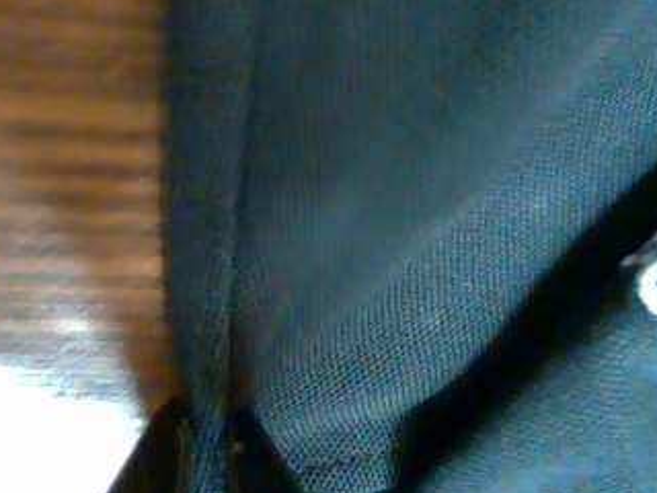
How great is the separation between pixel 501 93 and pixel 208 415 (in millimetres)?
56

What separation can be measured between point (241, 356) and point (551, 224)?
0.04m

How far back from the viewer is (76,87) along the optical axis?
6.6 centimetres

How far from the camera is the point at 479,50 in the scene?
0.08m

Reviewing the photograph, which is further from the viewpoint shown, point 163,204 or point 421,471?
point 421,471

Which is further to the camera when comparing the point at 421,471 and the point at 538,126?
the point at 421,471

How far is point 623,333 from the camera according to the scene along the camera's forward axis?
0.10 m

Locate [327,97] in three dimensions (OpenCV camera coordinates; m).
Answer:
(0.000, -0.017, 0.078)

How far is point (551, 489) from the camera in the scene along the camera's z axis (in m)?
0.11

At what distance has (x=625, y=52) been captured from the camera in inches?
3.36

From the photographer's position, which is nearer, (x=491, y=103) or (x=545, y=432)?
(x=491, y=103)

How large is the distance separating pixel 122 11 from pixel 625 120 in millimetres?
64

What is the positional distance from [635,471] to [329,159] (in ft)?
0.23

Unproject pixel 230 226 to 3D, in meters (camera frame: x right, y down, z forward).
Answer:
(-0.012, -0.002, 0.082)

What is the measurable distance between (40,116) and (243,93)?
0.02m

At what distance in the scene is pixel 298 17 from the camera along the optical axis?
0.241ft

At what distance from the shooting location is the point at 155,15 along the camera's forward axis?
6.5 cm

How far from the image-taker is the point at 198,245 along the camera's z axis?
81 mm

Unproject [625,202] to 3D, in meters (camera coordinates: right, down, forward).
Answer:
(0.039, -0.006, 0.098)

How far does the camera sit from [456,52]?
7.8 cm

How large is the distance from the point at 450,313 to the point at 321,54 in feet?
0.14
